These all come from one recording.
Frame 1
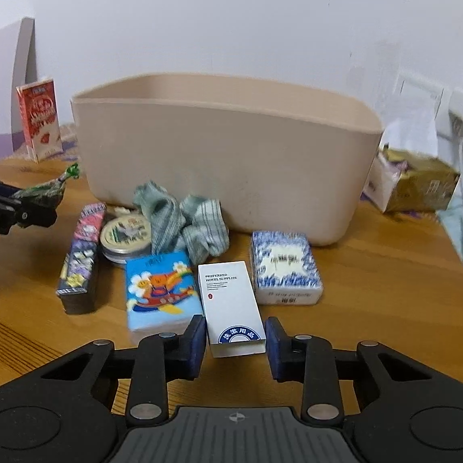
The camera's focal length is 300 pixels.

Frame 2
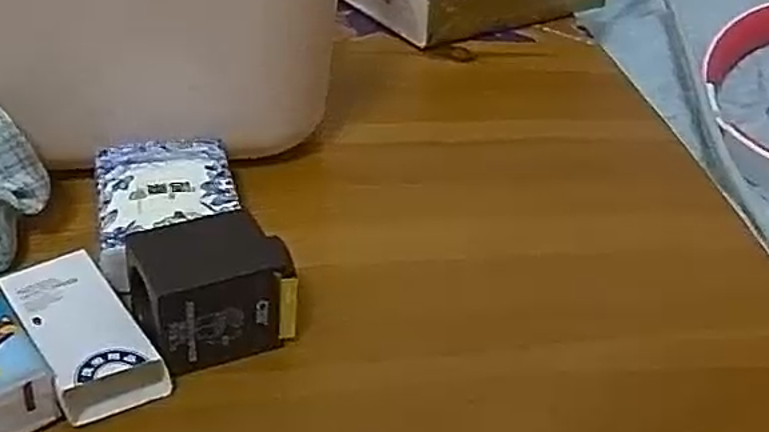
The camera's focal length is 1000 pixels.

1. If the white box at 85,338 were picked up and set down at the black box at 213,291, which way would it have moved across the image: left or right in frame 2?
right
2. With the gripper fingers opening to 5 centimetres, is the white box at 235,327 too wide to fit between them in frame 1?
no
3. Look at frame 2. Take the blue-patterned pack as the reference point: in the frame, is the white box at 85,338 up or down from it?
down
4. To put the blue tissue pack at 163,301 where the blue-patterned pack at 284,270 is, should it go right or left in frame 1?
right
